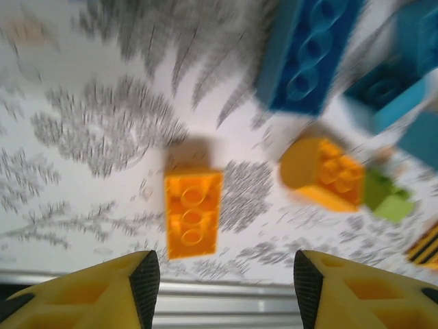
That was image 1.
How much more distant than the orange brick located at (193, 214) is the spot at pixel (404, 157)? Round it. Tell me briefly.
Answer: About 2 inches further away.
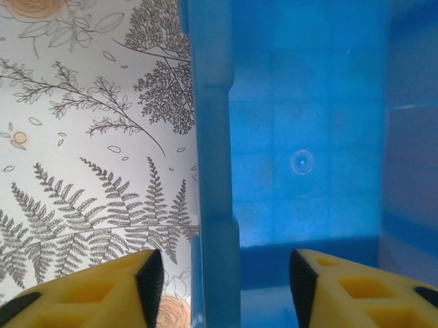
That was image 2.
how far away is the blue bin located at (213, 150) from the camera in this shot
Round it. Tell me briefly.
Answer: It's about 3 inches away.
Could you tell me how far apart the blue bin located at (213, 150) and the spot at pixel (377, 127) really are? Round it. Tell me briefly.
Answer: Roughly 7 inches.
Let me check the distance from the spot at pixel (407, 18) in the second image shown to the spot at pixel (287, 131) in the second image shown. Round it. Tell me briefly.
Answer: The distance is about 4 inches.
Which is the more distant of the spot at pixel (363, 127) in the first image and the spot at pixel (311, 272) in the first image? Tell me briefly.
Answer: The more distant is the spot at pixel (363, 127) in the first image.
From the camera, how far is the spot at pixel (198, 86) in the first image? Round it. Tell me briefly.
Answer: Estimated at 5 inches.
